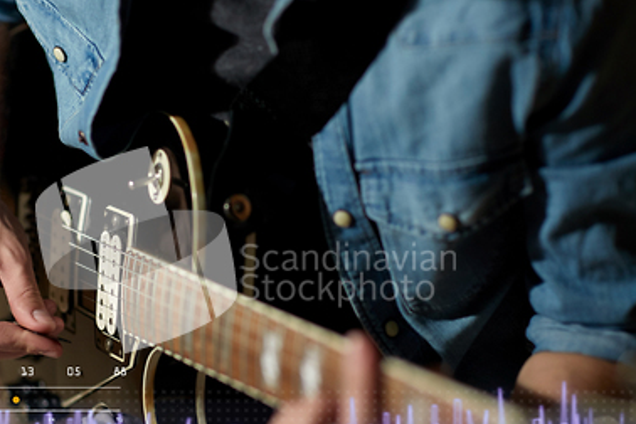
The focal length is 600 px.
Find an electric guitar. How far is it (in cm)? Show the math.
Location: (197, 285)
Edges: (26, 179), (510, 411)
Apparent span = √((510 - 26)² + (411 - 179)²) = 537 px
Physical span ≈ 36.0 cm
Depth = focal length · physical span / apparent span = 600 · 36.0 / 537 = 40.2 cm
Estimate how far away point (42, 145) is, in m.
0.506
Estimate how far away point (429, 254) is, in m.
0.355
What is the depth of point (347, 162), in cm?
35.4
